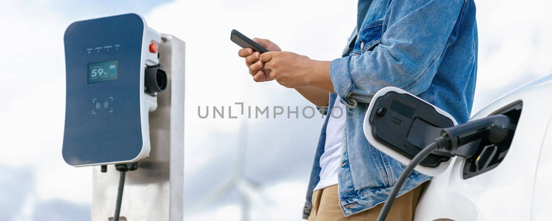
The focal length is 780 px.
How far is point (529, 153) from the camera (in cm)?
134.2
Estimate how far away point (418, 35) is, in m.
1.645
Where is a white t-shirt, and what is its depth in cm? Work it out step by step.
Location: (333, 146)
Endpoints: (325, 186), (338, 98)
Size in pixels = √((338 − 325)² + (186 − 98)²) = 89 px
Actual size ≈ 21.8 cm
Depth = focal length × actual size / size in pixels = 780 × 21.8 / 89 = 191.1 cm
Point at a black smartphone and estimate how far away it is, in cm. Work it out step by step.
Location: (245, 42)
Endpoints: (230, 34), (267, 51)
Size in pixels = √((267 − 230)² + (51 − 34)²) = 41 px
Actual size ≈ 10.3 cm
Depth = focal length × actual size / size in pixels = 780 × 10.3 / 41 = 196.0 cm
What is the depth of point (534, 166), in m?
1.324
